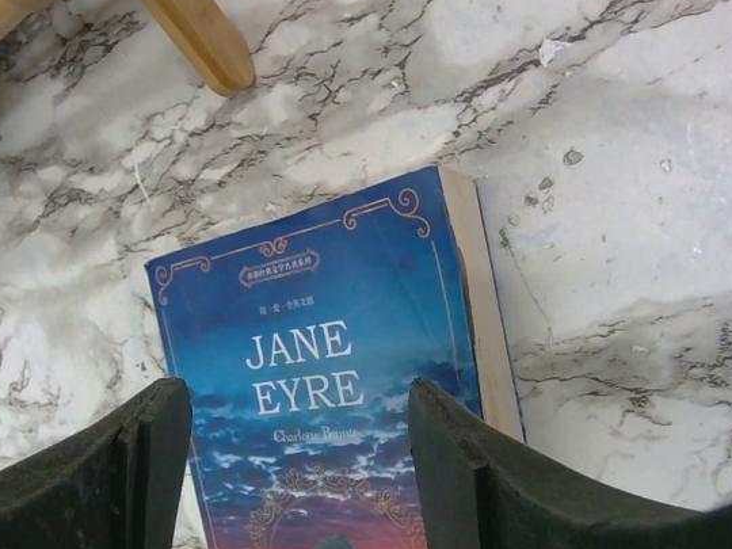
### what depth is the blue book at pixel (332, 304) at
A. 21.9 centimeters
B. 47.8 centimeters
A.

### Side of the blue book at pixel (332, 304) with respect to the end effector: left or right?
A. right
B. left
A.

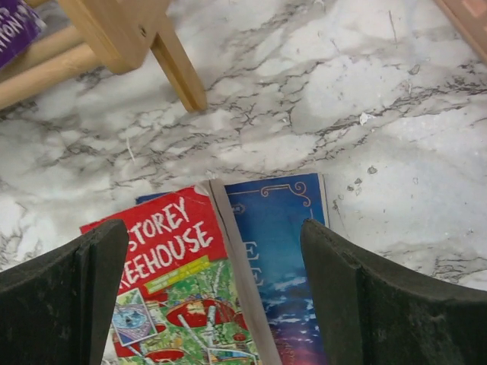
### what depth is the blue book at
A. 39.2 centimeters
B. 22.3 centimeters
B.

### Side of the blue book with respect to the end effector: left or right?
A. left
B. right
B.

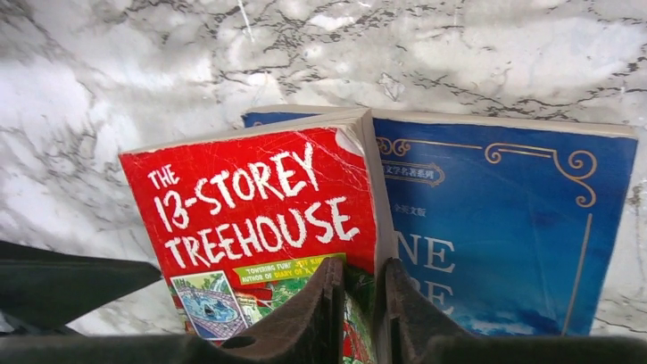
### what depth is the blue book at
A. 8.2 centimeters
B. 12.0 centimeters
B.

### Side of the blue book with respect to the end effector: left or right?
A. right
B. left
A.

